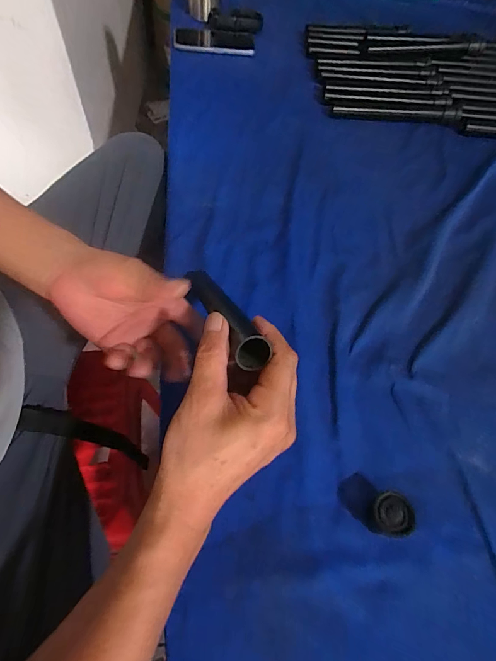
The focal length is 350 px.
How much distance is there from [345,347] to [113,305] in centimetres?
25.4

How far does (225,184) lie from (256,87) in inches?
11.60

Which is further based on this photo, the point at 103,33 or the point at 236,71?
the point at 103,33

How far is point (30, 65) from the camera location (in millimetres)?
926

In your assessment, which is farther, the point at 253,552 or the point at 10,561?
the point at 10,561

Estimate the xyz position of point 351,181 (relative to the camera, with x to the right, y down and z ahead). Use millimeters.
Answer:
(163, -233, 553)

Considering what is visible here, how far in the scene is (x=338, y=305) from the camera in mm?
431

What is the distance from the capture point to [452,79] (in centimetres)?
70.6

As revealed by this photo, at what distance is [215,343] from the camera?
0.236 metres

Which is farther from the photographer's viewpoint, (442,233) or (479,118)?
(479,118)

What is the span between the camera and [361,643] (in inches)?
10.83

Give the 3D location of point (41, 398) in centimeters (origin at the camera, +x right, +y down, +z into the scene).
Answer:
(-25.5, 8.4, 43.5)

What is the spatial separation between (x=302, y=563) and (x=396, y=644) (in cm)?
9.1

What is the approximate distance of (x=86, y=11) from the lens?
1129 millimetres

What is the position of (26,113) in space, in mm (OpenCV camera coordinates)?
(-626, -614, 999)

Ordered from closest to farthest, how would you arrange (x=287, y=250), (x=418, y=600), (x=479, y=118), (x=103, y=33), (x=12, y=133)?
(x=418, y=600), (x=287, y=250), (x=479, y=118), (x=12, y=133), (x=103, y=33)

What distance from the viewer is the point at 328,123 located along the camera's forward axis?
2.062 feet

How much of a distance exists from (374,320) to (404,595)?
26.9 cm

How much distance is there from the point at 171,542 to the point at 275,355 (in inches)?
5.10

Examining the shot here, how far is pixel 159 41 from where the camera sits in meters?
1.624

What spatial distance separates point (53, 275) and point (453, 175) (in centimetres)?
60.4

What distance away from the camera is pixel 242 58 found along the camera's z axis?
712 mm

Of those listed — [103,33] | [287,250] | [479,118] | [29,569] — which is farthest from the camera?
[103,33]
